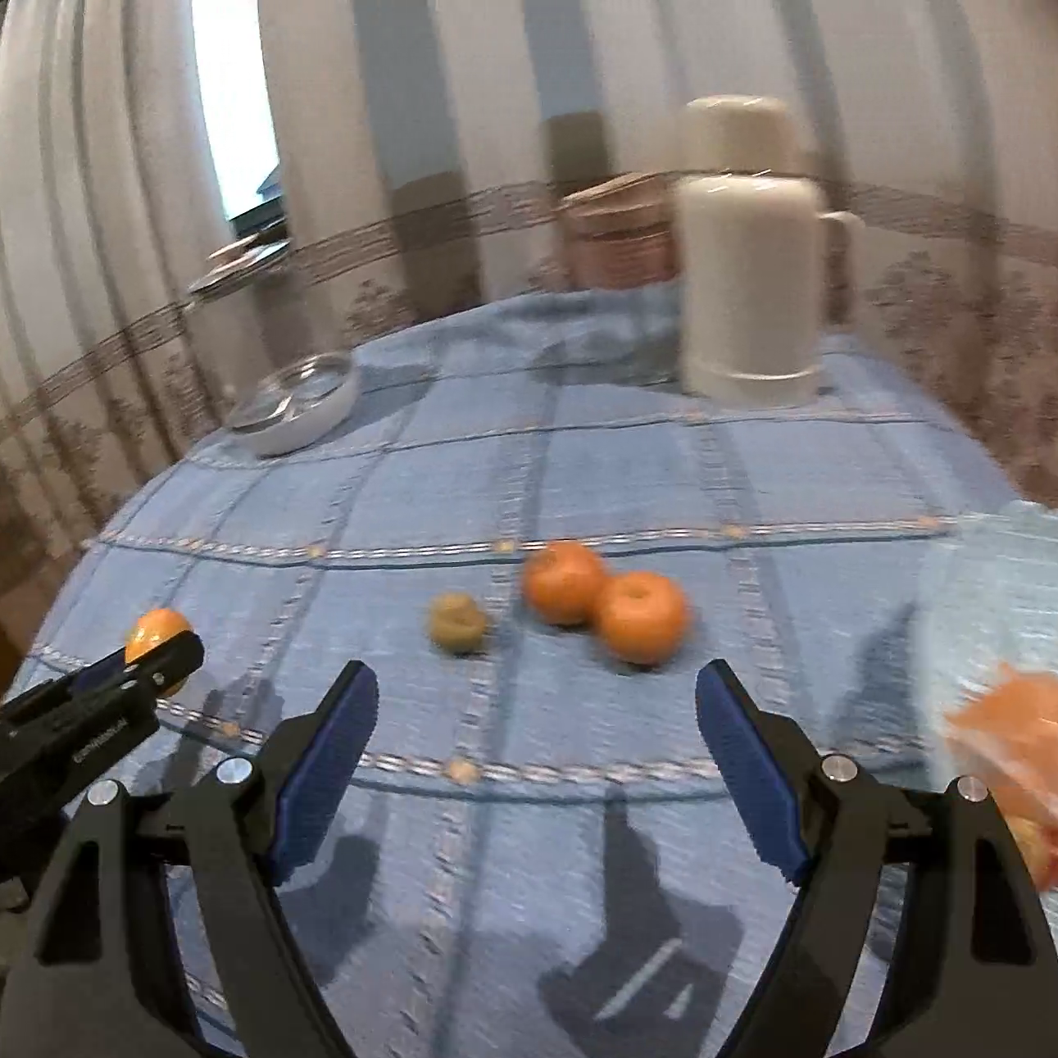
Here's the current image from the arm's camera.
[request] The left gripper takes the kiwi and the right gripper takes the pink jar, both held across their width. Which gripper is closed further, left arm or right arm?
a. left arm
b. right arm
[reply] a.
[request] In a largest-first ranking, would it be wrong to place the kiwi ahead of the pink jar?
a. no
b. yes
[reply] b.
[request] A helper must lay a rope straight from the camera to one object. Which requires the longest rope, the pink jar or the kiwi?
a. the pink jar
b. the kiwi
[reply] a.
[request] Scanning the photo from the right edge inward, does the cream thermos jug show up earlier than the kiwi?
a. no
b. yes
[reply] b.
[request] To drag the cream thermos jug toward the middle of the image, which side of it do you hold, left or right?
a. left
b. right
[reply] a.
[request] Moving straight at a fixed speed, which of the pink jar or the kiwi would take the camera fewer seconds to touch?
a. the pink jar
b. the kiwi
[reply] b.
